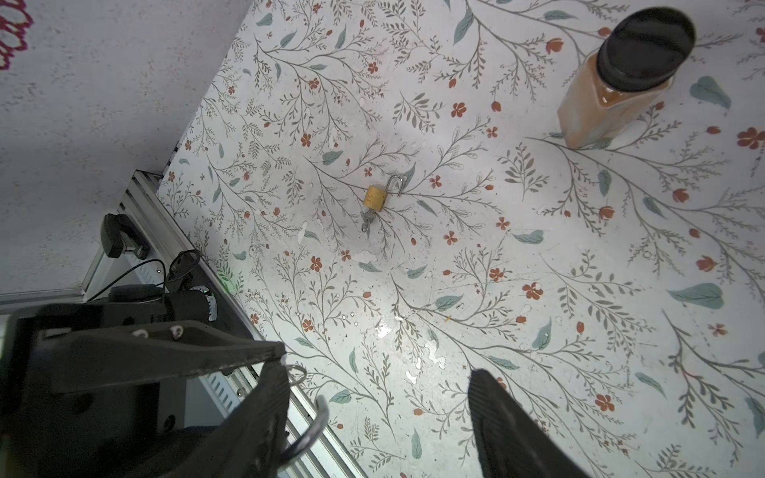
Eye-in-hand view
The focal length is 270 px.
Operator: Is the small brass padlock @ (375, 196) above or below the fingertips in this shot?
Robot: The small brass padlock @ (375, 196) appears above the fingertips in the shot.
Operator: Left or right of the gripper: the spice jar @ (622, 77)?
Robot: Right, I think.
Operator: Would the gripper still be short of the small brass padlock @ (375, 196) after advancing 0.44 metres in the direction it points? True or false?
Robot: False.
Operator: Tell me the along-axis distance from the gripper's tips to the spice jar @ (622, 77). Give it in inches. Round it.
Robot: About 5 inches.
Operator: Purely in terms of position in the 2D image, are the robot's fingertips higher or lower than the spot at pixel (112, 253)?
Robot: In the 2D image, the robot's fingertips appear lower than the spot at pixel (112, 253).
